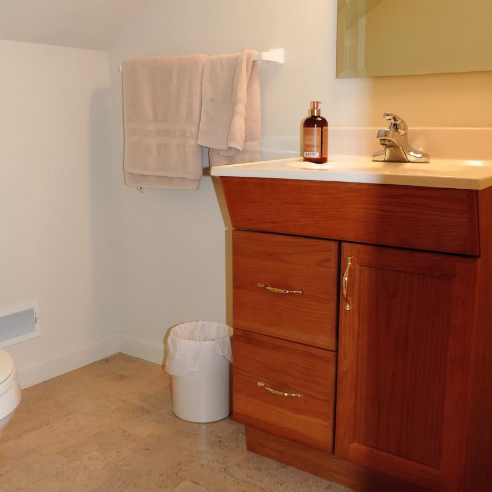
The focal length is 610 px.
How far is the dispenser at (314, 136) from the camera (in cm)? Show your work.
Edge pixels: (314, 101), (314, 163)
Actual span ≈ 17.1 cm
Apparent span = 163 - 101 = 62 px
Depth = focal length × actual span / apparent span = 610 × 17.1 / 62 = 168.2 cm
